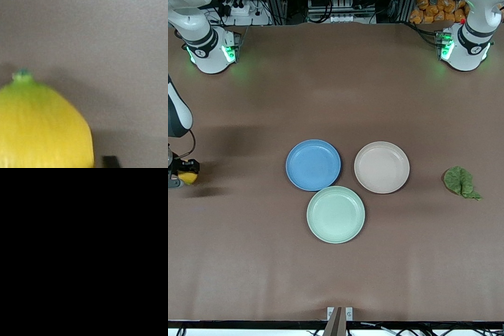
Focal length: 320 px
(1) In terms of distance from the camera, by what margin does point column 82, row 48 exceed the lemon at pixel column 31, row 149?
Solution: 3 cm
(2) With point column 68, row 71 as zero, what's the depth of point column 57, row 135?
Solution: -3 cm
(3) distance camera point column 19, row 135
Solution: 13 cm
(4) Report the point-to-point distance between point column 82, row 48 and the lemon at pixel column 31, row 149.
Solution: 5 cm
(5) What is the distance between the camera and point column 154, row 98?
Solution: 17 cm
